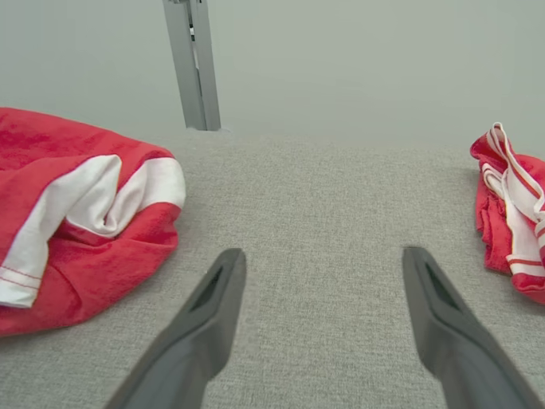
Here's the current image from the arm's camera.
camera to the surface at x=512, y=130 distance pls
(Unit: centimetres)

approximately 74.3 centimetres

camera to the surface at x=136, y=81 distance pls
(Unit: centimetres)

approximately 81.1 centimetres

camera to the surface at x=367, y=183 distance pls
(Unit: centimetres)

approximately 35.1 centimetres

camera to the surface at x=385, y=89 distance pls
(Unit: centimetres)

approximately 74.3 centimetres

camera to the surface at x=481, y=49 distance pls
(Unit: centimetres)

approximately 68.0 centimetres

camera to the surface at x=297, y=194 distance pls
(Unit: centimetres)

approximately 33.2 centimetres

